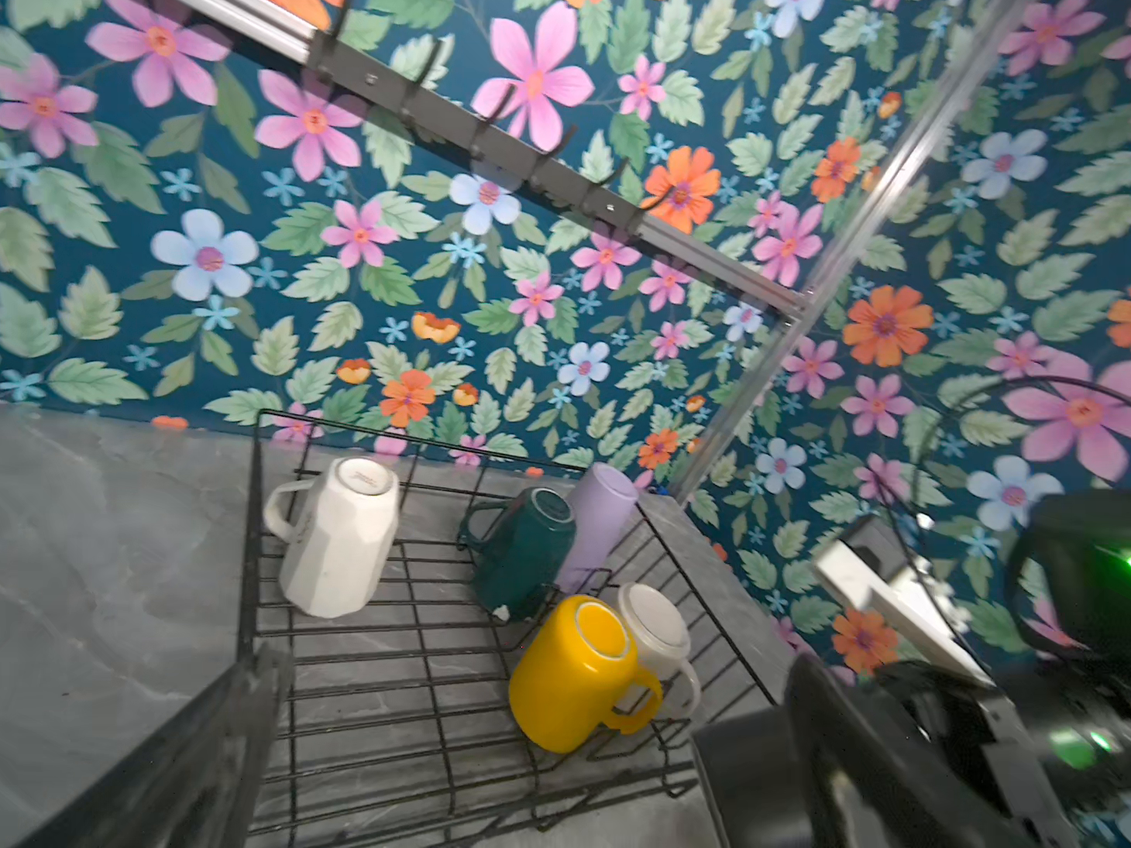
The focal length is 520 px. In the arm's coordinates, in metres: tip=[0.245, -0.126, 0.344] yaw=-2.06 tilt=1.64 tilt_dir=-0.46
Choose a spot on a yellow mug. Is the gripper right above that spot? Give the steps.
Yellow mug: at (575, 671)
Spot straight below the gripper: below the picture
Offset right in the picture ≈ 0.149 m
Offset up in the picture ≈ 0.225 m
Picture right, in the arm's axes = (cos(yaw), sin(yaw)) = (cos(-2.06), sin(-2.06)) = (-0.470, -0.883)
Picture up, in the arm's axes = (-sin(yaw), cos(yaw)) = (0.883, -0.470)
Move = offset right × picture right + offset up × picture up = 0.149 × (-0.470, -0.883) + 0.225 × (0.883, -0.470) = (0.129, -0.237) m
New position = tip + move = (0.245, -0.126) + (0.129, -0.237) = (0.374, -0.363) m
Length of the move = √(0.129² + (-0.237)²) = 0.270 m
Lined up (within 0.02 m)? 0.270 ≥ 0.02, so no
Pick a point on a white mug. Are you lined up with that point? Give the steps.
White mug: at (343, 533)
Spot straight below the gripper: below the picture
Offset right in the picture ≈ -0.054 m
Offset up in the picture ≈ 0.272 m
Picture right, in the arm's axes = (cos(yaw), sin(yaw)) = (cos(-2.06), sin(-2.06)) = (-0.470, -0.883)
Picture up, in the arm's axes = (-sin(yaw), cos(yaw)) = (0.883, -0.470)
Move = offset right × picture right + offset up × picture up = -0.054 × (-0.470, -0.883) + 0.272 × (0.883, -0.470) = (0.266, -0.080) m
New position = tip + move = (0.245, -0.126) + (0.266, -0.080) = (0.511, -0.206) m
Length of the move = √(0.266² + (-0.080)²) = 0.278 m
Lined up (within 0.02 m)? 0.278 ≥ 0.02, so no
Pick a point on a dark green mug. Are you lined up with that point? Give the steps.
Dark green mug: at (524, 546)
Spot straight below the gripper: below the picture
Offset right in the picture ≈ 0.102 m
Offset up in the picture ≈ 0.338 m
Picture right, in the arm's axes = (cos(yaw), sin(yaw)) = (cos(-2.06), sin(-2.06)) = (-0.470, -0.883)
Picture up, in the arm's axes = (-sin(yaw), cos(yaw)) = (0.883, -0.470)
Move = offset right × picture right + offset up × picture up = 0.102 × (-0.470, -0.883) + 0.338 × (0.883, -0.470) = (0.251, -0.249) m
New position = tip + move = (0.245, -0.126) + (0.251, -0.249) = (0.496, -0.375) m
Length of the move = √(0.251² + (-0.249)²) = 0.354 m
Lined up (within 0.02 m)? 0.354 ≥ 0.02, so no
